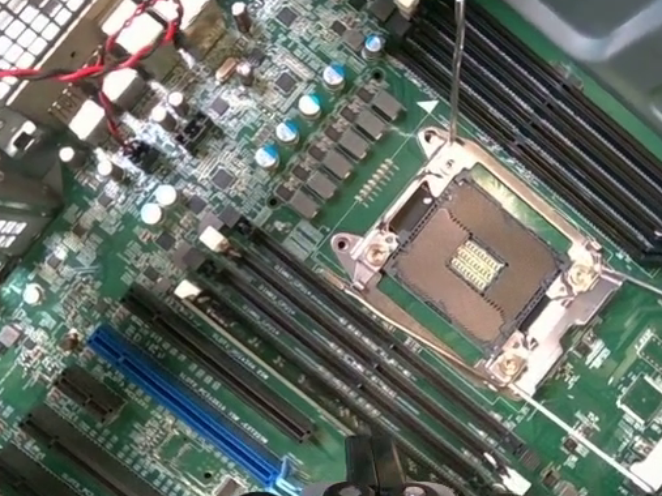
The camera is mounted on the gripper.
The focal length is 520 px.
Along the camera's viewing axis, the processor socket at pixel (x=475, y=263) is 0.212 m out.
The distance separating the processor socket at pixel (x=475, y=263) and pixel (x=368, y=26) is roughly 0.107 m.
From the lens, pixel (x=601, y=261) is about 0.209 m away.
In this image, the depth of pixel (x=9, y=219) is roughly 0.178 m.
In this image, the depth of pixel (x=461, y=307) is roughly 0.210 m.
